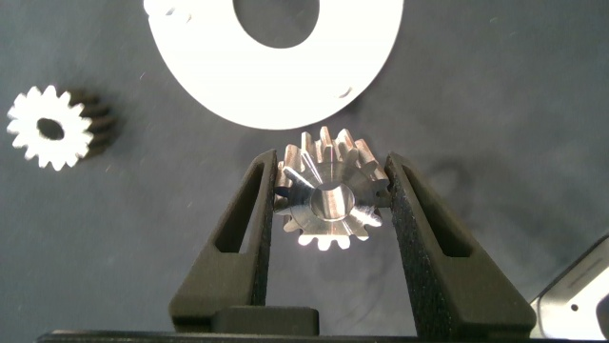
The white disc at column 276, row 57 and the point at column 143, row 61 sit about 8 cm from each other.
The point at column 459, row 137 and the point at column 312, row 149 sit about 13 cm from each other.
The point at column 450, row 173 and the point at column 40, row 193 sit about 26 cm from each other.
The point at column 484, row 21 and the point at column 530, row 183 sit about 11 cm from each other.
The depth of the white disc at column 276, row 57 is 17 cm.
